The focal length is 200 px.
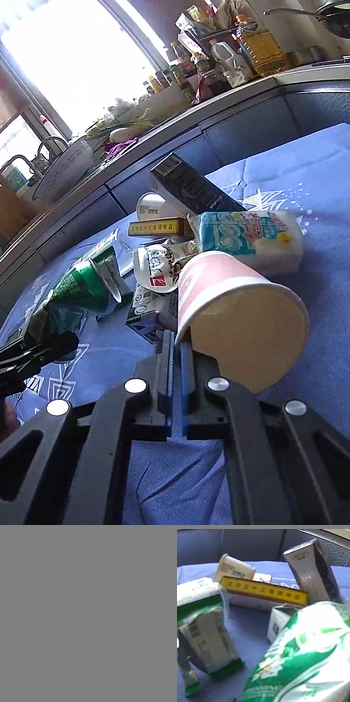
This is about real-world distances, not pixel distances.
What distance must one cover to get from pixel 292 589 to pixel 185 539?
56.2cm

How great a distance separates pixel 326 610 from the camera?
11.9 cm

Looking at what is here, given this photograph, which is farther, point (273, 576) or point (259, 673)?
point (273, 576)

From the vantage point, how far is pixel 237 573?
0.315m

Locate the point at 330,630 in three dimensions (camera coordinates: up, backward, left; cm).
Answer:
(-0.7, -10.2, -3.5)

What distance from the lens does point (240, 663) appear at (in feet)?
0.725

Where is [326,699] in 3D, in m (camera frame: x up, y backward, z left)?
(-0.031, -0.066, -0.023)

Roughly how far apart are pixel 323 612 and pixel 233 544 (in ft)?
2.573

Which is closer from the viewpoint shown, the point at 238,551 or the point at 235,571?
the point at 235,571

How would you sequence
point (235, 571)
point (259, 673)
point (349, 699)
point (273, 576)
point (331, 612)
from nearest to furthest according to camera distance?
point (349, 699) < point (259, 673) < point (331, 612) < point (235, 571) < point (273, 576)

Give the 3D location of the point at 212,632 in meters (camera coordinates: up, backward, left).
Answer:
(-0.016, -0.205, 0.054)

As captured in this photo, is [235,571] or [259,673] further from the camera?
[235,571]

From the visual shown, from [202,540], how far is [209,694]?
661 millimetres

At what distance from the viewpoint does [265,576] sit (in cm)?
40.0

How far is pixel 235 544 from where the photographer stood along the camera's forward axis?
827mm

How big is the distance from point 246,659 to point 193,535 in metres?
0.610

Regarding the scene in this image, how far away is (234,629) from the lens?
27.4 cm

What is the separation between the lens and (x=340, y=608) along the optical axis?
0.394 feet

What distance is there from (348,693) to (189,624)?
0.166 m

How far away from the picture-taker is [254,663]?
0.755 ft

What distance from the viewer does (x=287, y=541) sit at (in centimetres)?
99.3

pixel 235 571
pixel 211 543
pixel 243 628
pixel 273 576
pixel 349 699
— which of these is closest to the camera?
pixel 349 699
